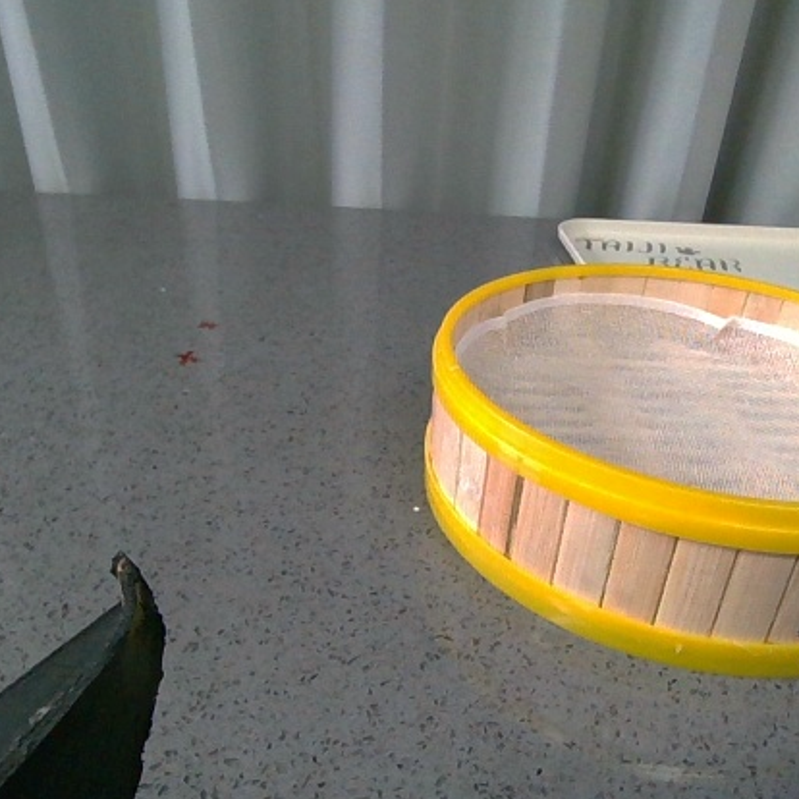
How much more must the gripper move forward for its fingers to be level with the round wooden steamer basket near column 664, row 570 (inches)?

4.5 inches.

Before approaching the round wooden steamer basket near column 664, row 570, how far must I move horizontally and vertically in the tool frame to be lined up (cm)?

Right: 7.2 centimeters, down: 8.3 centimeters.

